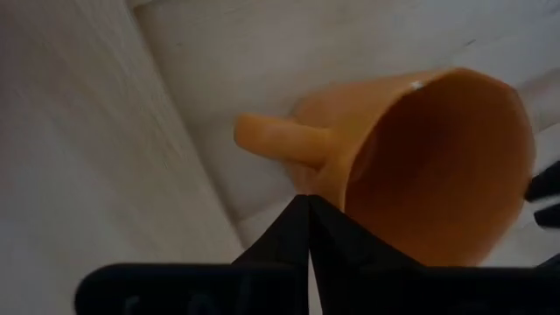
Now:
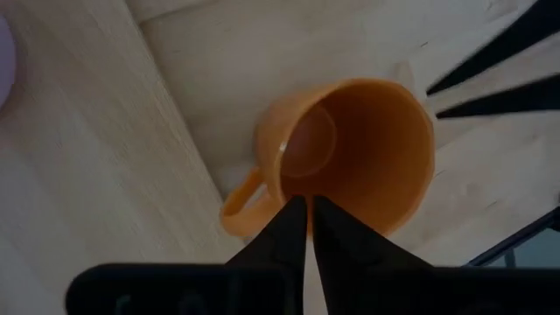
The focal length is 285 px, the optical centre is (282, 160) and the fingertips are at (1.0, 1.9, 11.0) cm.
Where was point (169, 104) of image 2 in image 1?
[167, 110]
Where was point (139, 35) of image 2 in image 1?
[131, 20]
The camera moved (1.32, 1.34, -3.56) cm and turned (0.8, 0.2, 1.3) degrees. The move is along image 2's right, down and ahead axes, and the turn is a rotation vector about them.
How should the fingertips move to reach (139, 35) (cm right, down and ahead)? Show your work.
Match in image 1: (131, 20)
Lens distortion: small
Without the rotation = (131, 20) rotated by (-0.8, -0.2, -1.3) degrees = (128, 28)
Parallax in x = 128 − 139 = -11 px
Pixels from centre = 128 − 282 = -154 px
Depth = (focal length × move right − pixels from centre × move ahead) ÷ parallax = (285 × 1.32 − (-154) × (-3.56)) ÷ (-11) = (376.2 − 548.24) ÷ (-11) = -172.04 ÷ (-11) = 15.6 cm
Right of the camera ≈ -7.9 cm
Down from the camera ≈ -7.0 cm
From the fingertips = (right, down, depth) − fingertips = (-7.9, -7.0, 15.6) − (1.0, 1.9, 11.0) = (-8.9, -8.9, 4.6) cm
If I closed now, would that point be between the fingertips? no
